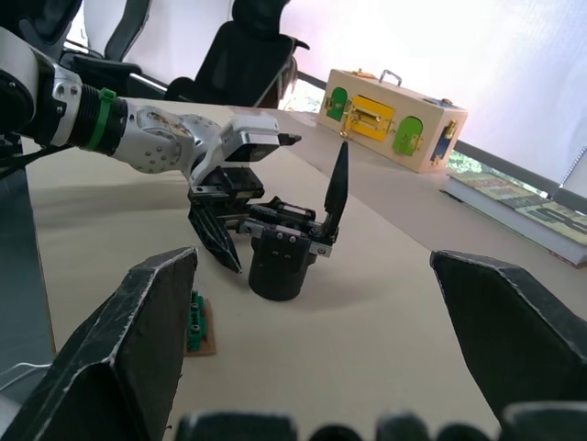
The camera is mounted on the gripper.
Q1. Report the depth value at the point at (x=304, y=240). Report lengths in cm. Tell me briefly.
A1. It's about 26.2 cm away.

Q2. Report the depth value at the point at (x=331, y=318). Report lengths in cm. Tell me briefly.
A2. It's about 29.3 cm away.

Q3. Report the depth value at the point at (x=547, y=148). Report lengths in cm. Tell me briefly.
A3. It's about 82.3 cm away.

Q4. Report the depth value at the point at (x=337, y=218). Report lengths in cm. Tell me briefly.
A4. It's about 27.3 cm away.

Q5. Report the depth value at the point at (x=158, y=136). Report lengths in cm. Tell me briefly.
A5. It's about 34.1 cm away.

